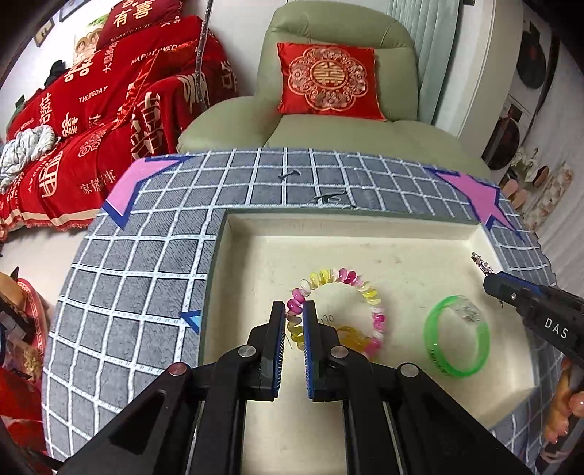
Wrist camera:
[request] Depth to the spot at pixel x=286, y=440, please.
[reply] Approx. 10.9 cm
[request] Which is further off, the spot at pixel x=422, y=336 or the spot at pixel x=344, y=177?
[reply] The spot at pixel x=344, y=177
[request] If you measured from the camera, would the spot at pixel x=210, y=221 or the spot at pixel x=122, y=340 be closer?
[reply] The spot at pixel x=122, y=340
[request] Give me the depth of the spot at pixel x=413, y=326.
[reply] Approx. 16.1 cm
[request] Under 7 cm from the camera, the spot at pixel x=319, y=307?
[reply] No
[request] How long would a straight line from the spot at pixel x=122, y=340 to the spot at pixel x=413, y=326 be?
[reply] Approx. 24.5 cm
